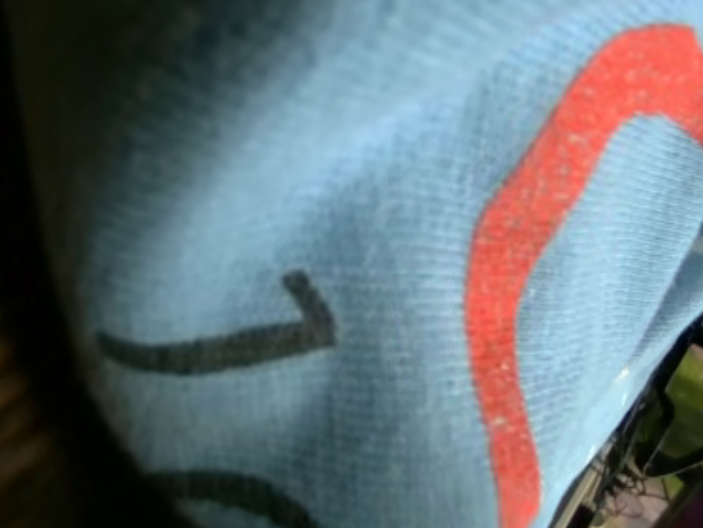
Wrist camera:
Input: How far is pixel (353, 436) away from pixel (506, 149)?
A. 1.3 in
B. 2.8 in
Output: A
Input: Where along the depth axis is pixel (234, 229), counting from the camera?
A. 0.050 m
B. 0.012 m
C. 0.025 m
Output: A
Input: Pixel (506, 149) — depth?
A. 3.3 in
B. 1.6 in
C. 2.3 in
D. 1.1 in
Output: C
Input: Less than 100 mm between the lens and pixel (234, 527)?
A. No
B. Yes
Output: B
